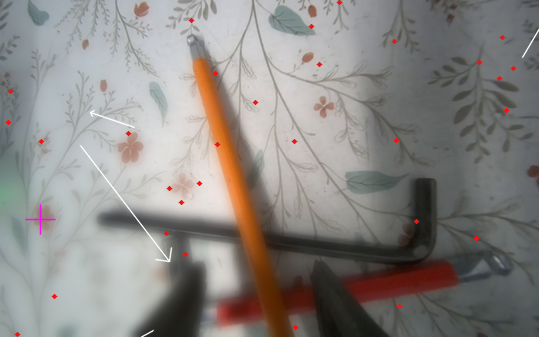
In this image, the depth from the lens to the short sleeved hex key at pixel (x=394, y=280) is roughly 9.9 centimetres.
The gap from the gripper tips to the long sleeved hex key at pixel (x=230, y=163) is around 5.5 centimetres.
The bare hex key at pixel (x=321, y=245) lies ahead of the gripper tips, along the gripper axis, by 1.7 centimetres.
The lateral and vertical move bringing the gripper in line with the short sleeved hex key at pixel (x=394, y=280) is 7.1 centimetres to the right and 0.8 centimetres down.
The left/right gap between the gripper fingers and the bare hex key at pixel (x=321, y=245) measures 3.7 centimetres to the right.
